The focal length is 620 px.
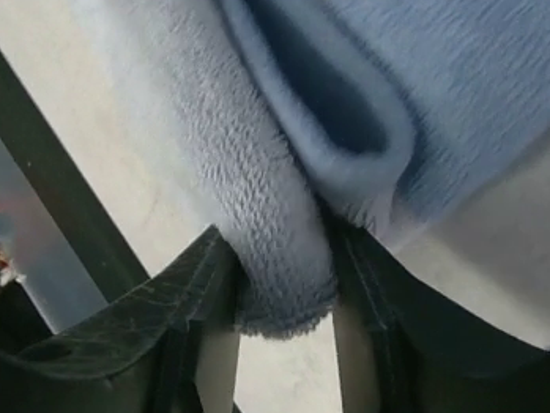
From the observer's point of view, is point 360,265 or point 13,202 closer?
point 360,265

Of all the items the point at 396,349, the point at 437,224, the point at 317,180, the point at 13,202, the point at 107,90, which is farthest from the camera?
the point at 13,202

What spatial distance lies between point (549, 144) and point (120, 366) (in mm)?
88

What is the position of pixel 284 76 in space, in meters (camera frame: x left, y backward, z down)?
(-0.002, -0.144, -0.031)

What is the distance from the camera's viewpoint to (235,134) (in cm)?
12.6

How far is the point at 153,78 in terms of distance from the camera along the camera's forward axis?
5.31 inches

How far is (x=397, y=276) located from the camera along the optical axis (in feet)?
0.342

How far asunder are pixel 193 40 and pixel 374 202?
0.052 m

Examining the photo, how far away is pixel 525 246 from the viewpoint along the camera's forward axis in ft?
0.434

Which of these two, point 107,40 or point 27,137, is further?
point 27,137

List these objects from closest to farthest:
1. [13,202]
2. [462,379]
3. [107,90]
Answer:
1. [462,379]
2. [107,90]
3. [13,202]

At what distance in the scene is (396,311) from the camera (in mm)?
89

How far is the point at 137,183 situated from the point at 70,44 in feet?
0.234

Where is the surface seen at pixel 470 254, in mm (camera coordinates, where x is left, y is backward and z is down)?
(-46, -147, 11)

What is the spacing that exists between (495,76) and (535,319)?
0.198 feet

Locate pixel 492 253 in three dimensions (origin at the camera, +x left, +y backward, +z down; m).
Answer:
(-0.049, -0.141, 0.010)

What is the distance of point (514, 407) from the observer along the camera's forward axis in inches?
1.52

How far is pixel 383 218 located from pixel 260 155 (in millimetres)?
34

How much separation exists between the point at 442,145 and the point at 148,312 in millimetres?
71

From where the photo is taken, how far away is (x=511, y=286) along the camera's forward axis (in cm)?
14.2

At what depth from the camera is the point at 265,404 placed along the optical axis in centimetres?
31.9

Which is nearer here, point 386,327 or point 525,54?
point 386,327

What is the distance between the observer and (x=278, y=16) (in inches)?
5.53
